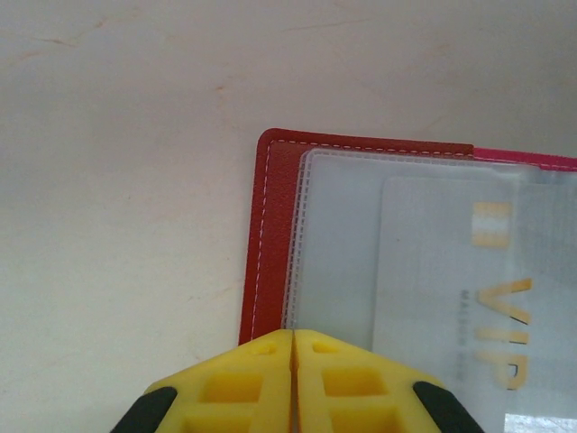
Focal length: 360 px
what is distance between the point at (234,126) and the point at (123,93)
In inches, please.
1.4in.
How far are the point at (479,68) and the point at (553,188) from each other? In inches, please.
1.7in.
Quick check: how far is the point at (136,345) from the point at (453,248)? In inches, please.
3.5in.
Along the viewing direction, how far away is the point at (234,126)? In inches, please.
4.2in.
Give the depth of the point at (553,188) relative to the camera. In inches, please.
3.6in.
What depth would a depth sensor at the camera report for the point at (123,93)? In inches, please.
4.2in.
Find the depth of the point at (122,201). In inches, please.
4.0in.
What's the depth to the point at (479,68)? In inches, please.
4.3in.
